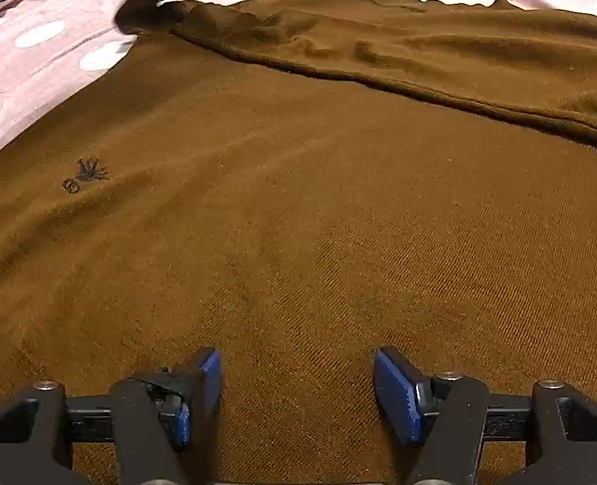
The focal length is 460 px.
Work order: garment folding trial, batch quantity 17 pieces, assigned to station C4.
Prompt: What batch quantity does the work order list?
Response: 17 pieces

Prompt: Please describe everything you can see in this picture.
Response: A brown knitted garment is spread out and fills most of the view, with a fold running across its upper part and a small dark embroidered mark on the left. Pink fabric with pale spots shows beneath it in the top left. Two black gripper fingers with blue pads reach in from the bottom corners.

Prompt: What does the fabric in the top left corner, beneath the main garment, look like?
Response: Pink with white spots

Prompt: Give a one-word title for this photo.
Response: Clothing

Prompt: is the brown sweater at [297, 222] more distant from the lens than the spot at pixel [229, 117]
Response: No.

